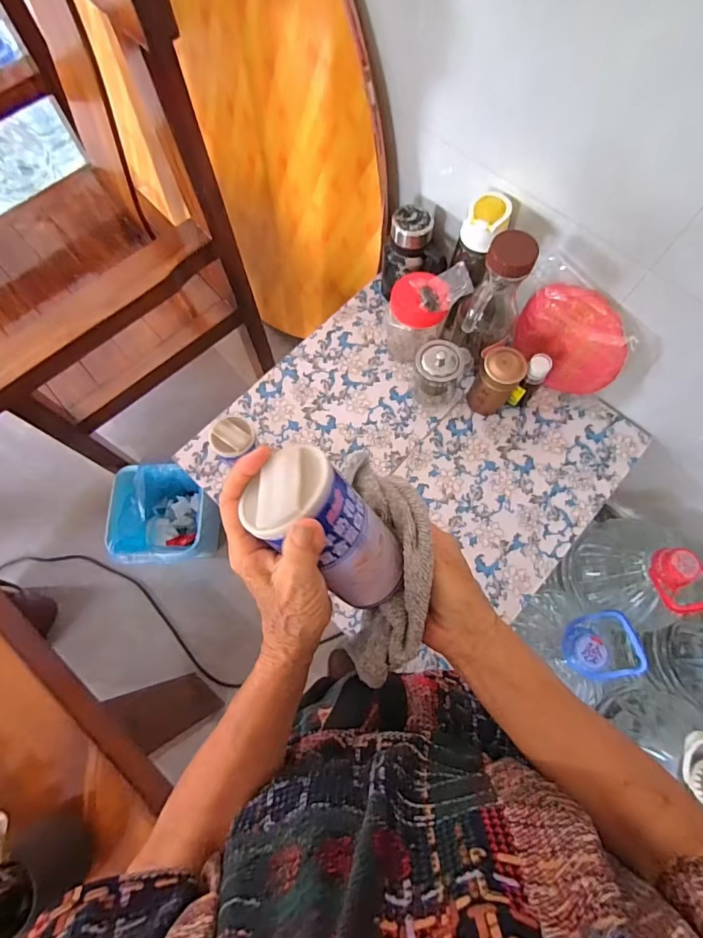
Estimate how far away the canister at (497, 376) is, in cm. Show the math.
Edge pixels: (509, 346), (484, 416)
True span ≈ 12.2 cm
Span in the image = √((509 - 484)² + (416 - 346)²) = 74 px
Focal length ≈ 450 px
Depth = focal length · true span / span in the image = 450 · 12.2 / 74 = 74.2 cm
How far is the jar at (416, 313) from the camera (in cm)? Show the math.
Edge pixels: (416, 271), (410, 362)
True span ≈ 15.5 cm
Span in the image = √((416 - 410)² + (362 - 271)²) = 91 px
Depth = focal length · true span / span in the image = 450 · 15.5 / 91 = 76.6 cm
